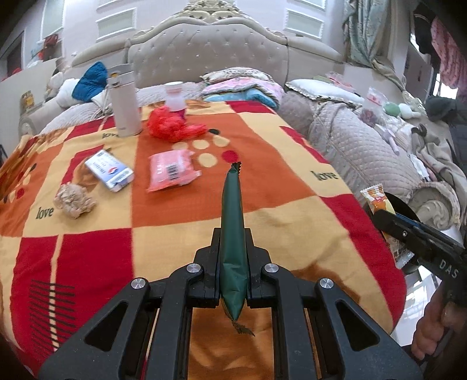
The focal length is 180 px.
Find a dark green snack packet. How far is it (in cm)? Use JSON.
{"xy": [231, 222], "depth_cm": 9.5}
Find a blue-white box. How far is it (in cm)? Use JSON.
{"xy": [109, 169], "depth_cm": 24.2}
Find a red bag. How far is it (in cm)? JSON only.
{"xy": [172, 127], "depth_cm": 31.4}
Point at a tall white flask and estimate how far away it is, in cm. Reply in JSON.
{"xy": [124, 100], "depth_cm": 30.2}
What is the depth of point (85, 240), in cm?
17.0
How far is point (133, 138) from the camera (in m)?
0.347
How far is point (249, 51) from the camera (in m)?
1.201
